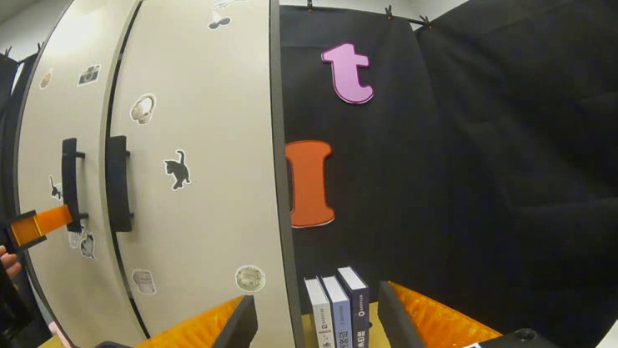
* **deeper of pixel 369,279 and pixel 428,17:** Pixel 428,17
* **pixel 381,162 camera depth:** 854 mm
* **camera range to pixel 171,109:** 304 mm
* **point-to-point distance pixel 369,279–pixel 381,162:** 452 mm
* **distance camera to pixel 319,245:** 802 mm
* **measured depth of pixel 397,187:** 852 mm
